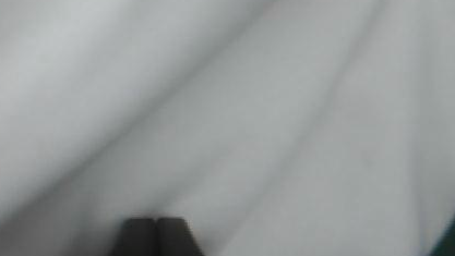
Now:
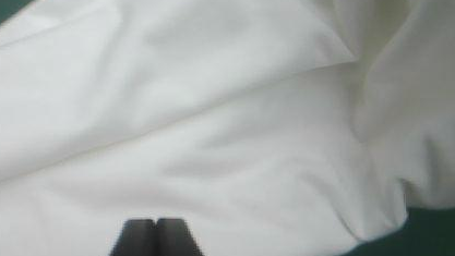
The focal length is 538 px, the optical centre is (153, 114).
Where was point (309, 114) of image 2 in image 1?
hidden
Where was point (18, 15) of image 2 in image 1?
out of view
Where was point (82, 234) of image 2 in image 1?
out of view
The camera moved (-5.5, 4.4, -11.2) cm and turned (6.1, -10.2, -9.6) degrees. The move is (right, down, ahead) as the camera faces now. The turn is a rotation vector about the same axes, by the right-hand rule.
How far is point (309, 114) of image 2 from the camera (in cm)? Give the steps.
Same point in image 1: hidden, so can't triangulate
Estimated depth ≈ 24.8 cm
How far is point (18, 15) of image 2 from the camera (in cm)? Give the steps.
Same point in image 1: out of view, so can't triangulate
Estimated depth ≈ 22.7 cm
